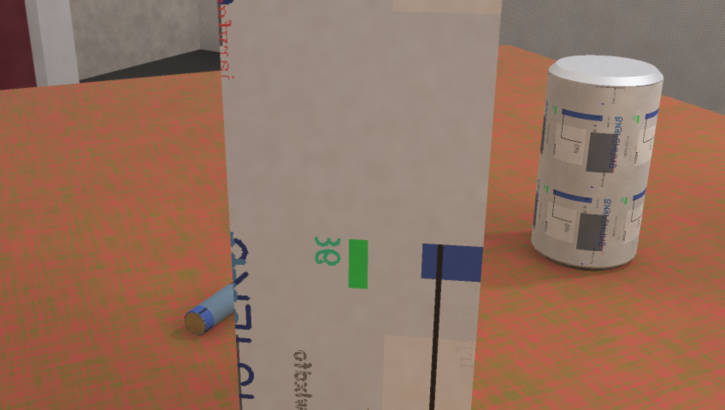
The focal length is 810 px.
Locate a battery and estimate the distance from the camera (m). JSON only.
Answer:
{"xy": [210, 311], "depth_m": 0.429}

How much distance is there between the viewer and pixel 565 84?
470 mm

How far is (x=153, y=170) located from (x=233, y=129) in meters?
0.44

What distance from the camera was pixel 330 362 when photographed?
27.1 cm

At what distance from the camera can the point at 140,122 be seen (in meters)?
0.78

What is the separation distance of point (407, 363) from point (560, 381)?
0.508ft

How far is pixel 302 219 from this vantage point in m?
0.25

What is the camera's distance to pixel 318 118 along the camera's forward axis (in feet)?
0.78

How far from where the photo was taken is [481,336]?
0.43 meters

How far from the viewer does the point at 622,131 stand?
0.47m

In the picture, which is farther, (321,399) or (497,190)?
(497,190)

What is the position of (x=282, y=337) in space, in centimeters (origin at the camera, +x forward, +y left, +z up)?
(26.9, 2.6, -4.4)

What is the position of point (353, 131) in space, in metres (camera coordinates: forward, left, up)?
(0.239, 0.003, 0.022)

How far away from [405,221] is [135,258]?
1.012ft

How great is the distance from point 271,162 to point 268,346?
65 millimetres

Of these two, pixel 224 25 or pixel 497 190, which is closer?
pixel 224 25

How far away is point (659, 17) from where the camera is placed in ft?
10.44

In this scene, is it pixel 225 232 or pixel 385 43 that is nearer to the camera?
pixel 385 43
